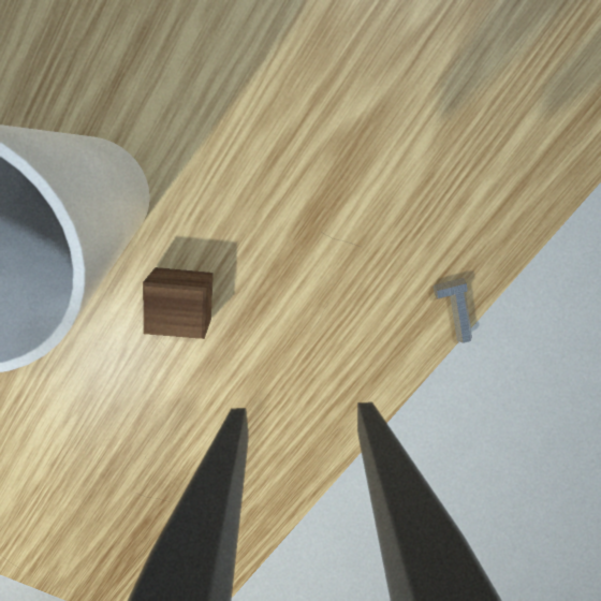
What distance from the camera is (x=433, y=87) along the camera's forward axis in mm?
221

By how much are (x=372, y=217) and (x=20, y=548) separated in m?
0.31

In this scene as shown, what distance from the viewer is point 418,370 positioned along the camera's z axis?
10.87 inches

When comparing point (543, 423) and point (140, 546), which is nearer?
point (543, 423)

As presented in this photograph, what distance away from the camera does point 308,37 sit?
21.1cm

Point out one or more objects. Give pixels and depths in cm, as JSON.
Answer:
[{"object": "hex key", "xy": [457, 306], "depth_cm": 25.4}, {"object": "block", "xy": [177, 303], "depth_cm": 22.9}, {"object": "cup", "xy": [34, 238], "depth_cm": 21.3}]

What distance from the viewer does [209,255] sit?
9.74 inches

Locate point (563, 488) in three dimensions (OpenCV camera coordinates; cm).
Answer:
(17.3, 12.3, 31.4)

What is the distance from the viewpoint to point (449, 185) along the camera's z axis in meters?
0.24

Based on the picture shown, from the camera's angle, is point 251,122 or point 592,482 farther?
point 592,482

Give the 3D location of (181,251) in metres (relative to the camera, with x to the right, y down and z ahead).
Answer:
(-0.061, -0.025, 0.246)

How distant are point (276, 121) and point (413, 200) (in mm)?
77

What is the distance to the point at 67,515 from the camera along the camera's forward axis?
30.9 cm

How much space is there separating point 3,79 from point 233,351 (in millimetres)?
168

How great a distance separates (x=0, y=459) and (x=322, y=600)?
238 mm

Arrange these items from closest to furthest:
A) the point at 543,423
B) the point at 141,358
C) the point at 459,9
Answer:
the point at 459,9 → the point at 141,358 → the point at 543,423

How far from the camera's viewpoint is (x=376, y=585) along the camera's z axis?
343 millimetres

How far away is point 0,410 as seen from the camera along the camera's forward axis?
0.913 feet
